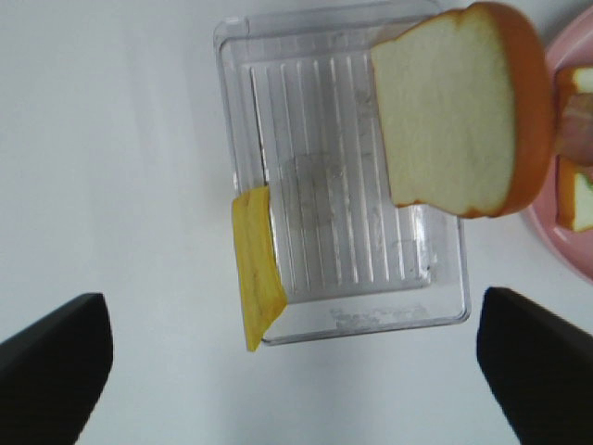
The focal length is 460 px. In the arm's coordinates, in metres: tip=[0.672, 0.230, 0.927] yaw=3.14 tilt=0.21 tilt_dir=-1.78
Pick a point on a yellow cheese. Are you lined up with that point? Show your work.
Yellow cheese: at (264, 300)
Spot straight below the gripper: (276, 203)
Error right in the image ≈ -0.007 m
Error up in the image ≈ -0.055 m
Image right, in the arm's axes = (cos(yaw), sin(yaw)) = (cos(3.14), sin(3.14)) = (-1.000, 0.002)
Image up, in the arm's axes = (-sin(yaw), cos(yaw)) = (-0.002, -1.000)
Move = error right × image right + error up × image up = -0.007 × (-1.000, 0.002) + (-0.055) × (-0.002, -1.000) = (0.007, 0.055) m
Target = tip + move = (0.672, 0.230) + (0.007, 0.055) = (0.679, 0.285) m
Distance to move = √(0.007² + 0.055²) = 0.055 m
Lined up (within 0.02 m)? 0.055 ≥ 0.02, so no
